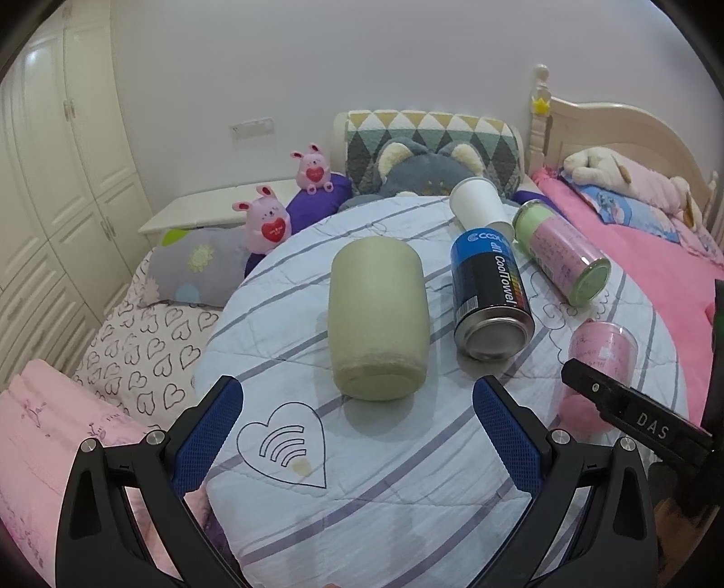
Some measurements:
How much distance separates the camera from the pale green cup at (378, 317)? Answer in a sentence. The camera is separated from the pale green cup at (378, 317) by 169 mm.
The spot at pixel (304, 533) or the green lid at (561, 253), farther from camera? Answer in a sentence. Ranking the spot at pixel (304, 533) and the green lid at (561, 253) by depth, the farther comes out as the green lid at (561, 253).
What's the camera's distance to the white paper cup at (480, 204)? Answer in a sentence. Looking through the camera, the white paper cup at (480, 204) is about 298 mm away.
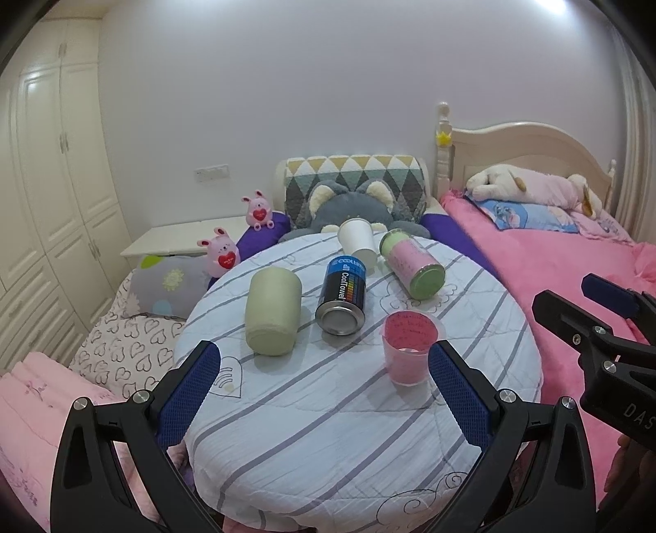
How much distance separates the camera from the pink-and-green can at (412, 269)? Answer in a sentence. The camera is separated from the pink-and-green can at (412, 269) by 359 mm.
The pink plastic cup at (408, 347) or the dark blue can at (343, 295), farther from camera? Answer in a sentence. Ranking the pink plastic cup at (408, 347) and the dark blue can at (343, 295) by depth, the farther comes out as the dark blue can.
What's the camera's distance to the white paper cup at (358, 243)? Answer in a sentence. Looking through the camera, the white paper cup at (358, 243) is about 441 mm away.
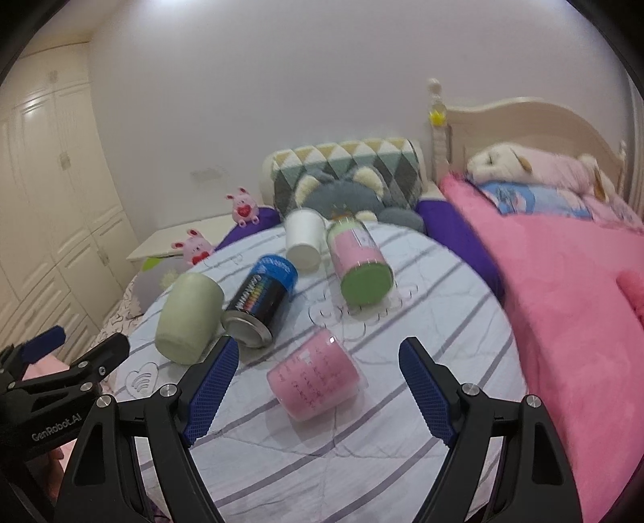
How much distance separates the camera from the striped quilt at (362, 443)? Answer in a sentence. The camera is separated from the striped quilt at (362, 443) by 169 mm.
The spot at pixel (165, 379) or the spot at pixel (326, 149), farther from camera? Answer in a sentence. Ranking the spot at pixel (165, 379) and the spot at pixel (326, 149) by depth, the farther comes out as the spot at pixel (326, 149).
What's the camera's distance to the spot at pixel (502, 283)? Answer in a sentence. Looking through the camera, the spot at pixel (502, 283) is about 513 mm away.
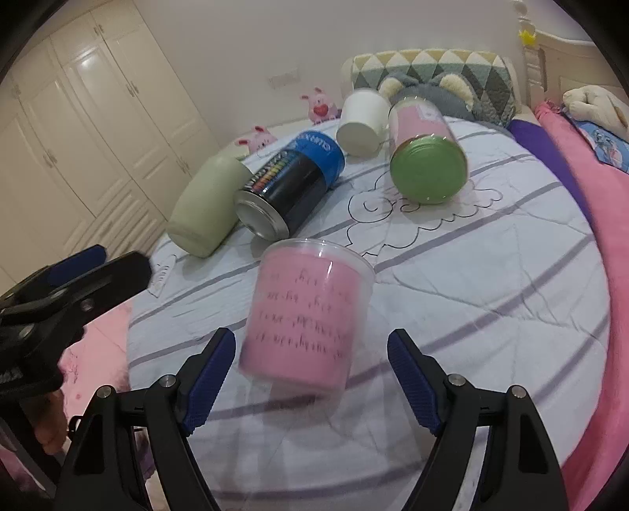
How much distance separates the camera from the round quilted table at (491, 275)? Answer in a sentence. The camera is separated from the round quilted table at (491, 275) by 125 mm.
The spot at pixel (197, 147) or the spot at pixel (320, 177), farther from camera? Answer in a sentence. Ranking the spot at pixel (197, 147) and the spot at pixel (320, 177) by depth, the farther comes out as the spot at pixel (197, 147).
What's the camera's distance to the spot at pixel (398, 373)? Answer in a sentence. Looking through the camera, the spot at pixel (398, 373) is about 97 mm away.
